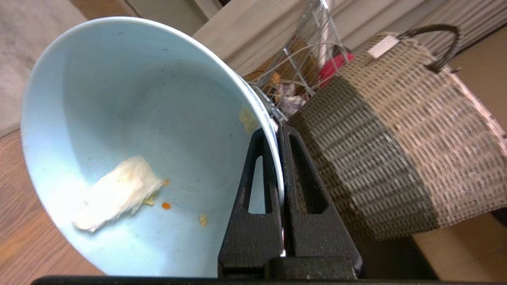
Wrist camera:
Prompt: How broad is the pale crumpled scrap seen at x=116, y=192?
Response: 2.2 cm

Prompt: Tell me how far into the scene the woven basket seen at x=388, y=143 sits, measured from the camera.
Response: 45.2 cm

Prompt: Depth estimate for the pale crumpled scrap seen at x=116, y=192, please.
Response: 13.7 cm

